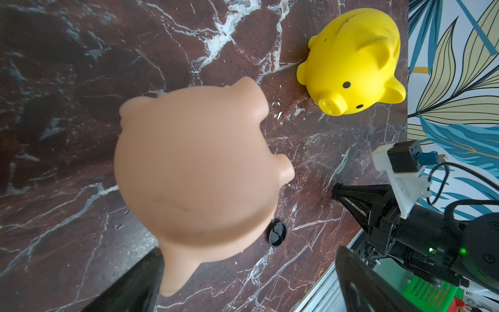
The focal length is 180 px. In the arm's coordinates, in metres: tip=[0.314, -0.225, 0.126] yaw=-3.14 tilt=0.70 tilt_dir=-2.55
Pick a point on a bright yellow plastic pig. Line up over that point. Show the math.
Bright yellow plastic pig: at (345, 73)
Going straight down, the gripper lands at: (189, 197)
Gap right in the picture ≈ 0.148 m
Gap up in the picture ≈ 0.123 m
Picture right, in the arm's axes = (cos(yaw), sin(yaw)) = (cos(-3.14), sin(-3.14)) = (-1.000, -0.002)
Picture up, in the arm's axes = (-sin(yaw), cos(yaw)) = (0.002, -1.000)
Move = gap right · picture right + gap up · picture up = 0.148 · (-1.000, -0.002) + 0.123 · (0.002, -1.000) = (-0.148, -0.123) m
New position = tip + move = (0.314, -0.225) + (-0.148, -0.123) = (0.166, -0.348) m
Distance to move = √((-0.148)² + (-0.123)²) = 0.192 m
Lined up already (within 0.02 m)? 0.192 ≥ 0.02, so no
